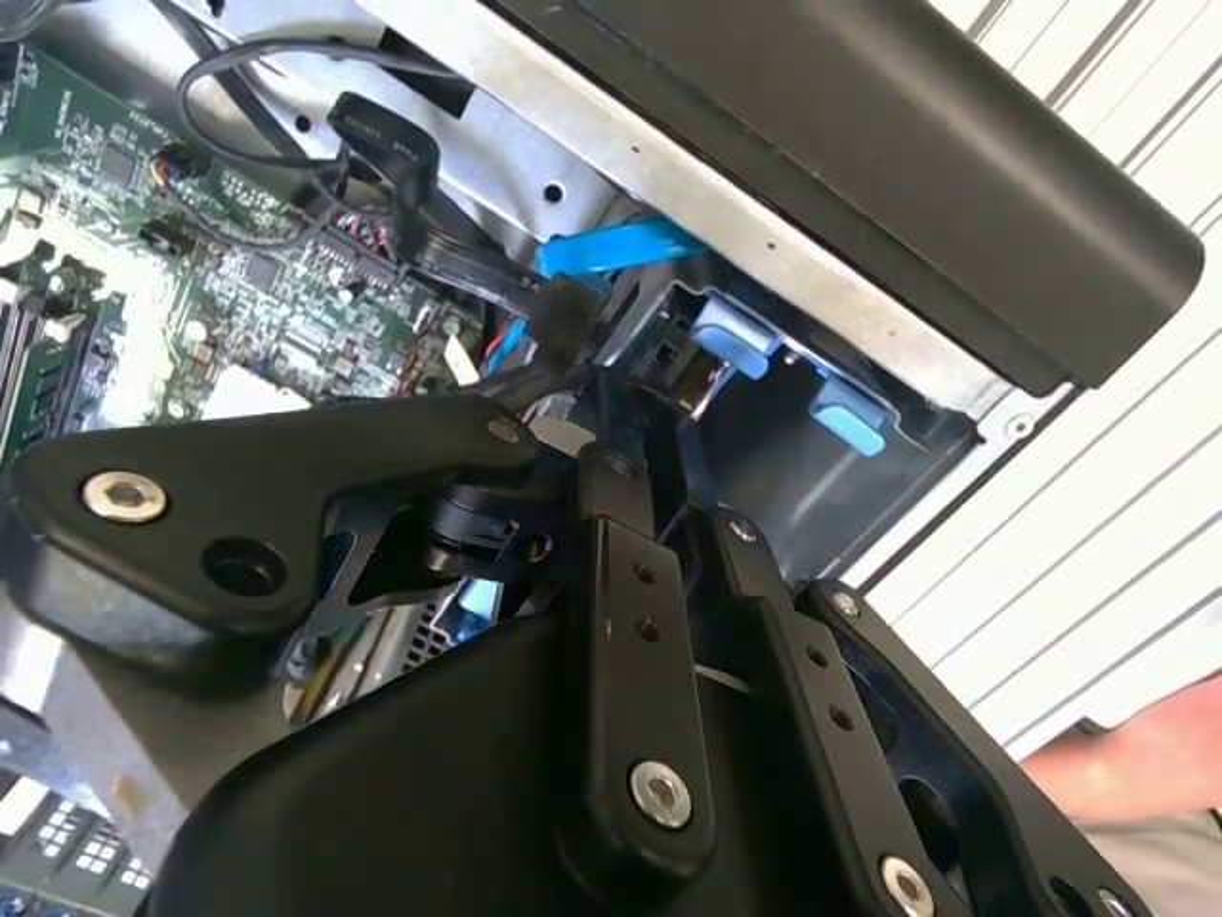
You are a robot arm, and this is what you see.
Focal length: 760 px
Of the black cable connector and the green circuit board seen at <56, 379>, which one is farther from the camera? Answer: the green circuit board
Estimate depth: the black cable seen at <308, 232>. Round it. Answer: 28 centimeters
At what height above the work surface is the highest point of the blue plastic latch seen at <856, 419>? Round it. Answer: 16 centimeters
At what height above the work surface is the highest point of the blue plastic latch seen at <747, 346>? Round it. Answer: 15 centimeters
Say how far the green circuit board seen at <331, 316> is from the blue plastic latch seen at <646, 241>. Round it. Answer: 20 centimeters
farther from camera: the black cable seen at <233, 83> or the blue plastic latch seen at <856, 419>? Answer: the black cable
